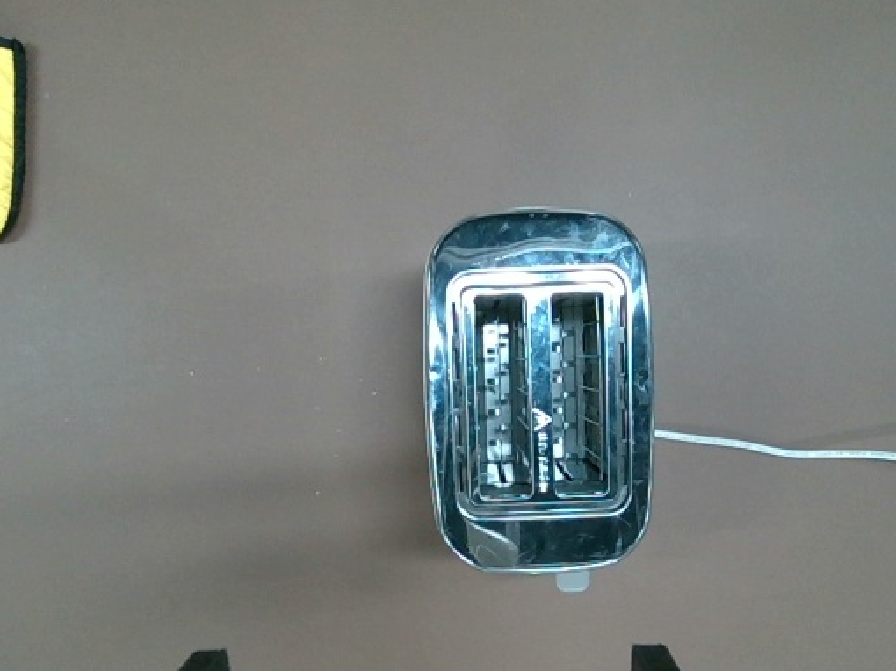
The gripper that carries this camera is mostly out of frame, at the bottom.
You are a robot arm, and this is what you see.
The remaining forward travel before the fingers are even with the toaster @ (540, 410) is 30.3 cm.
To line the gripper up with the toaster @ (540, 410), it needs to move 5.7 cm to the right.
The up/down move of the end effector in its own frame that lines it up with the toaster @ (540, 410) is 2.6 cm up.
